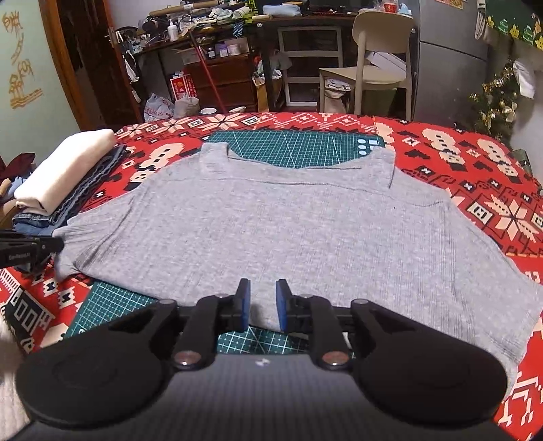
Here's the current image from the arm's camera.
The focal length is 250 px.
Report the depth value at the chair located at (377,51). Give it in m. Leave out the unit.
0.766

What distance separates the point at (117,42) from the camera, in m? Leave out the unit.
1.378

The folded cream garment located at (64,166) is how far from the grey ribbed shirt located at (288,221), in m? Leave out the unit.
0.367

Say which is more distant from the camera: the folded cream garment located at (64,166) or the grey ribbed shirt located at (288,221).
folded cream garment

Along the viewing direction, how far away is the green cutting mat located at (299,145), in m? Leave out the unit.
0.371

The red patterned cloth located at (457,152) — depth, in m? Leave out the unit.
0.314

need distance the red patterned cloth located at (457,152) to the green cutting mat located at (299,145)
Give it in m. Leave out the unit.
0.277

